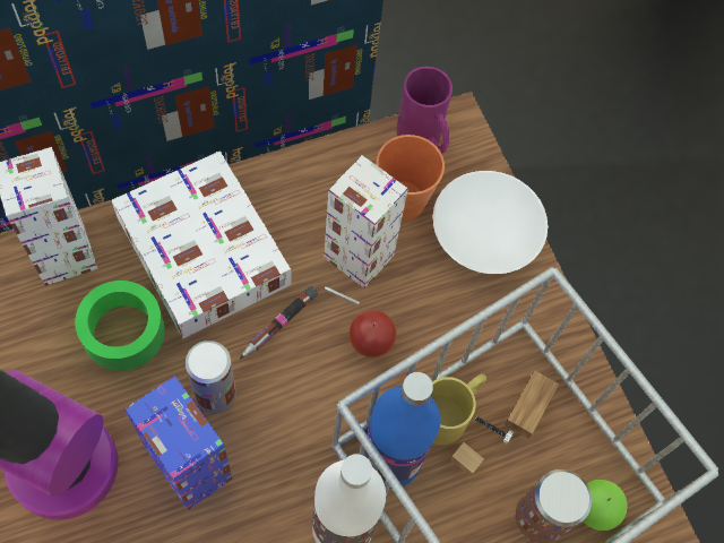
(1) How much is the distance from the surface at [160, 137] to the can at [553, 506]? (Unit: m) No need to be exact. Return JSON.
Solution: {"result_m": 1.1}
(2) Looking at this photo, what's the depth of the can at [553, 506]? (Unit: m) No need to be exact. Return JSON.
Solution: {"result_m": 1.2}
(3) What's the distance to the box at [45, 216] from the camera position? (Unit: m) No need to be exact. Return JSON.
Solution: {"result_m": 1.2}
(4) For the surface at [610, 337] and the surface at [136, 153], which is farther from the camera? Return JSON.
Solution: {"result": "surface at [136, 153]"}
(5) How far into the scene is the surface at [654, 402], counting from the camera? (Unit: m) No need to be exact. Return JSON.
Solution: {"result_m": 1.2}
(6) Is it the mug at [455, 406] or the bottle at [405, 427] that's farther from the camera? Return JSON.
Solution: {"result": "mug"}
